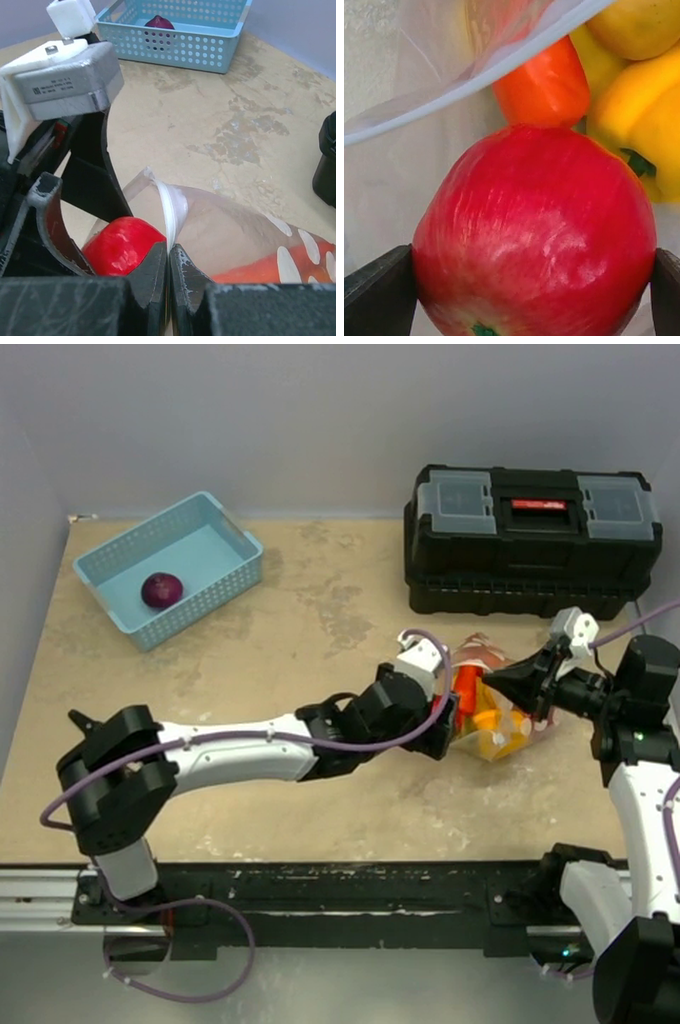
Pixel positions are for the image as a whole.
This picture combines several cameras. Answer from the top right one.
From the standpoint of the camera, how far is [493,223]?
118mm

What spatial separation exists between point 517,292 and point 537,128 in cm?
5.4

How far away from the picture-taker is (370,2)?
275mm

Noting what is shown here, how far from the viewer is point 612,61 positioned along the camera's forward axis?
0.224m

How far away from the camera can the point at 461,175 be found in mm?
133

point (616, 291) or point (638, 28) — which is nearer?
point (616, 291)

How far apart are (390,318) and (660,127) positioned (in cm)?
13.8

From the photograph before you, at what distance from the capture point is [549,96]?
0.643 feet

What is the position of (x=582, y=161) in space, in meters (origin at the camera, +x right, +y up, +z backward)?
(0.021, 0.002, -0.131)

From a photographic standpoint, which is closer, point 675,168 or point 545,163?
point 545,163

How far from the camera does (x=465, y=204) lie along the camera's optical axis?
4.90 inches

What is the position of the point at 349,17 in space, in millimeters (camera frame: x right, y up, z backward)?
(-91, 85, -271)

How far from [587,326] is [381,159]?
0.174 metres

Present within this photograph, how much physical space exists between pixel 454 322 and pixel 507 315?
0.021m

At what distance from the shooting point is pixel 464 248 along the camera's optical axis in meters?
0.119

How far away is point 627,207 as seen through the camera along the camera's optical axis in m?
0.127
